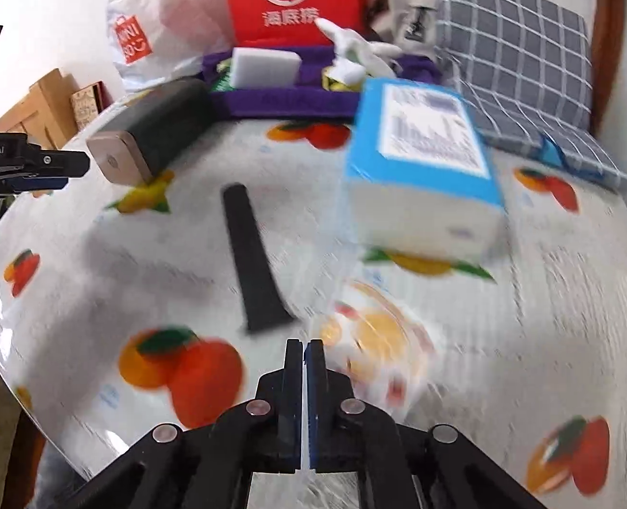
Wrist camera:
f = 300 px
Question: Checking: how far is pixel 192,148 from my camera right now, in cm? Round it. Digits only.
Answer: 28

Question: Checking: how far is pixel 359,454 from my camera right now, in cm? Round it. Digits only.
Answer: 6

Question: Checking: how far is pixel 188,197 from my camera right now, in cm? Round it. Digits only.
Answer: 23

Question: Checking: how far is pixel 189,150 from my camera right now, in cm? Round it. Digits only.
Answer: 28

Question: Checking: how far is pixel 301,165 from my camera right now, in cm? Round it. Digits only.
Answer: 25

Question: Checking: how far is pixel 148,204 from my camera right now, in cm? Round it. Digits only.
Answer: 23

